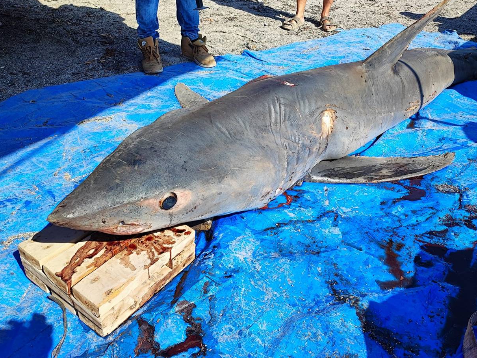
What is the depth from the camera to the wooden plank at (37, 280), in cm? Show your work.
Edge pixels: (22, 262), (47, 293)
Actual span across the view ≈ 19.1 cm
Span in the image = √((47 − 22)² + (293 − 262)²) = 40 px
Focal length ≈ 440 px
Depth = focal length × actual span / span in the image = 440 × 19.1 / 40 = 210.1 cm
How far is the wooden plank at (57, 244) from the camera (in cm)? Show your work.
Edge pixels: (37, 269), (89, 231)
Actual span across the view ≈ 30.6 cm
Span in the image = √((89 − 37)² + (269 − 231)²) = 64 px
Depth = focal length × actual span / span in the image = 440 × 30.6 / 64 = 210.4 cm
